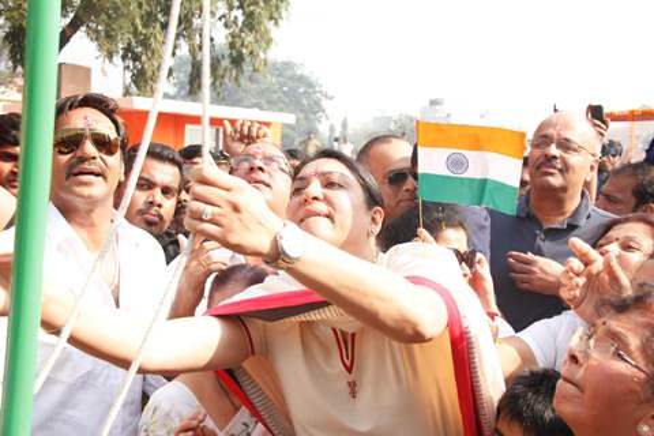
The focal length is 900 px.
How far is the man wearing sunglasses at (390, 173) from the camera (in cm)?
405.5
